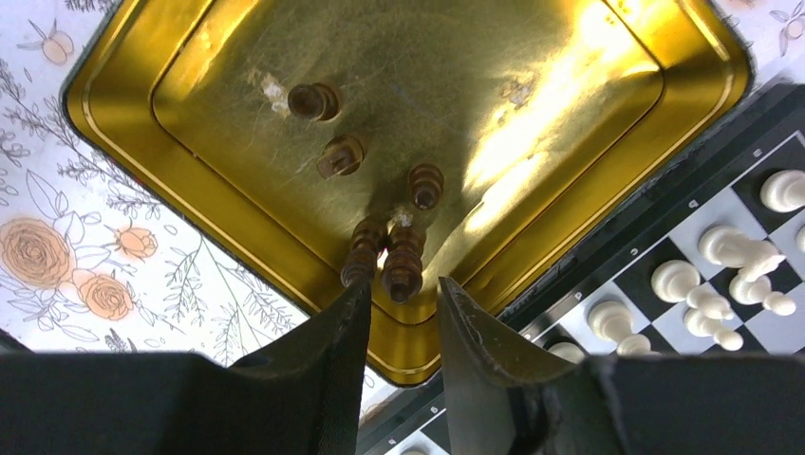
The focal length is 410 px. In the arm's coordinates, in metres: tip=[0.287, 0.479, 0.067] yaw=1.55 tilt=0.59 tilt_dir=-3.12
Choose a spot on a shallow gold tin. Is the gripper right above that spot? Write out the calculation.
Shallow gold tin: pixel (546, 95)
Going straight down, the gripper lands at: (404, 275)
Error right in the picture ≈ 0.061 m
Error up in the picture ≈ 0.066 m
Picture right, in the arm's axes = (cos(yaw), sin(yaw)) = (cos(1.55), sin(1.55)) = (0.021, 1.000)
Picture up, in the arm's axes = (-sin(yaw), cos(yaw)) = (-1.000, 0.021)
Move = error right * picture right + error up * picture up = 0.061 * (0.021, 1.000) + 0.066 * (-1.000, 0.021) = (-0.065, 0.062) m
Goal = tip + move = (0.287, 0.479) + (-0.065, 0.062) = (0.222, 0.541) m
Length of the move = sqrt((-0.065)^2 + 0.062^2) = 0.090 m
Lined up (within 0.02 m)? 0.090 >= 0.02, so no
